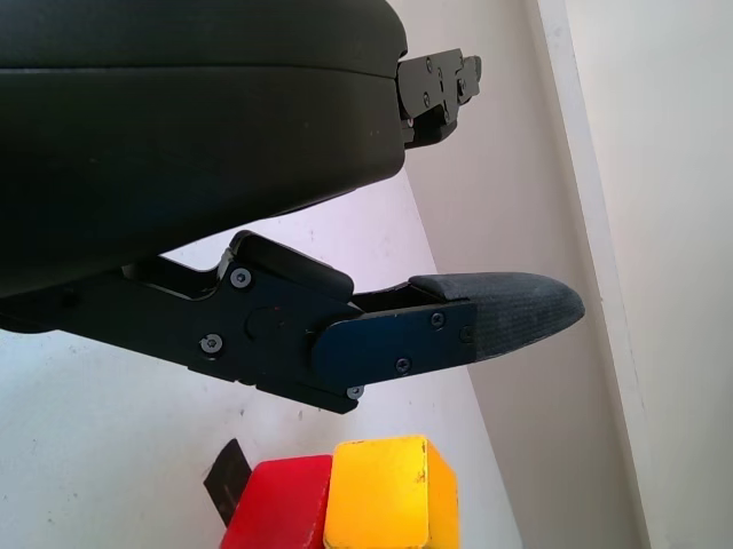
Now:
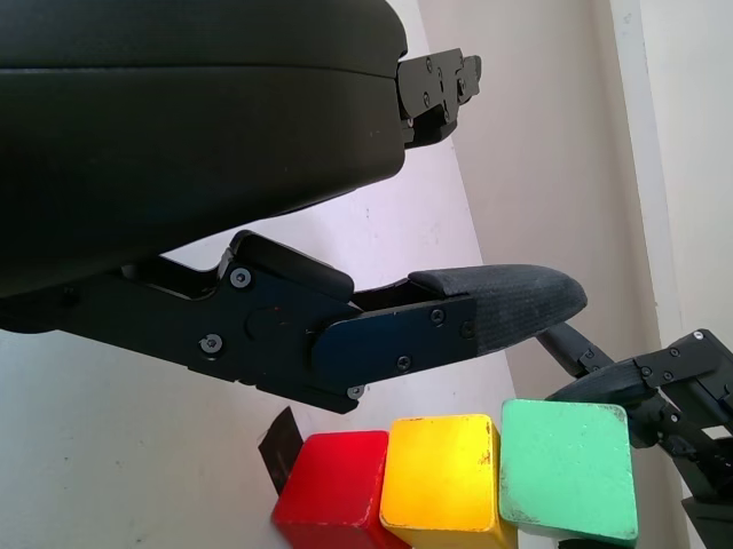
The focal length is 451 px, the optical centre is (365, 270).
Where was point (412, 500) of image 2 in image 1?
[354, 522]
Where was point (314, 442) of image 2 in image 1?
[263, 469]
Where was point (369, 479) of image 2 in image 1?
[313, 504]
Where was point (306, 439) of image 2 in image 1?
[254, 468]
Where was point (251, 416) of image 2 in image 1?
[196, 452]
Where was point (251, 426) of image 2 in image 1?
[194, 460]
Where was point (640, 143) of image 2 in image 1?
[576, 148]
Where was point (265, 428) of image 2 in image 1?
[209, 463]
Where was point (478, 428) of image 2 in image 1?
[414, 448]
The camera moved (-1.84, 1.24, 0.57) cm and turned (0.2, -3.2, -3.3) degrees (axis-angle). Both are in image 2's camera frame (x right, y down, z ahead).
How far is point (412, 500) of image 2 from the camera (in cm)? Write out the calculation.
Same point in image 1: (354, 522)
Lens distortion: small
With the camera's turn undone = (354, 522) rotated by (-0.2, 3.2, 3.3) degrees = (365, 524)
Disparity in x = 365 - 412 = -47 px
Pixels from centre = 365 - 365 = 0 px
Depth = (focal length · move right - pixels from centre · move ahead) / disparity = (451 · (-1.84) - 0 · 0.57) / (-47) = (-829.84 - 0) / (-47) = -829.84 / (-47) = 17.7 cm
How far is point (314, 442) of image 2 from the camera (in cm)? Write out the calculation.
Same point in image 1: (263, 469)
Lens distortion: small
With the camera's turn undone = (263, 469) rotated by (-0.2, 3.2, 3.3) degrees = (278, 463)
Disparity in x = 278 - 314 = -36 px
Pixels from centre = 278 - 365 = -87 px
Depth = (focal length · move right - pixels from centre · move ahead) / disparity = (451 · (-1.84) - (-87) · 0.57) / (-36) = (-829.84 - (-49.59)) / (-36) = -780.25 / (-36) = 21.7 cm
